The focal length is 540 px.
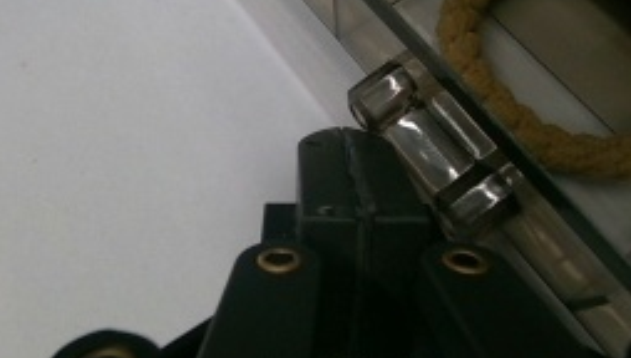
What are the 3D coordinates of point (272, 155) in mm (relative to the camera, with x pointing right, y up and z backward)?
(-10, 5, -120)

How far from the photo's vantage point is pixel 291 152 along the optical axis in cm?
11.9

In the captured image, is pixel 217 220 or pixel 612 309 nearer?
pixel 612 309

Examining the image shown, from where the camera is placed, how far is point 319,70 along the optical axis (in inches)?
4.91

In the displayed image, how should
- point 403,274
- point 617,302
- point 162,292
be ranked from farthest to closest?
point 162,292, point 617,302, point 403,274

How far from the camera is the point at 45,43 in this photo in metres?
0.13

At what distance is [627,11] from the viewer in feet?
0.40

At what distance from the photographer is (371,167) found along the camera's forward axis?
3.12 inches

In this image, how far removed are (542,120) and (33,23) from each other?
0.418 ft

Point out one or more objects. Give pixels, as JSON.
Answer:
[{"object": "brown braided ring", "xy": [470, 58]}]

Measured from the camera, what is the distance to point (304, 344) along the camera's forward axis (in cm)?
5.2

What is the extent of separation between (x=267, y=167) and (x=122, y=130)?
3.6cm

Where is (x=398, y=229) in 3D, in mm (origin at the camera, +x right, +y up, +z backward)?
(10, -6, -69)

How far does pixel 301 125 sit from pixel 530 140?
0.05 meters

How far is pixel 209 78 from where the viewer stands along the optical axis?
0.416ft

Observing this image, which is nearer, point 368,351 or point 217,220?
point 368,351

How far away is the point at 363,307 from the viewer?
0.235 ft
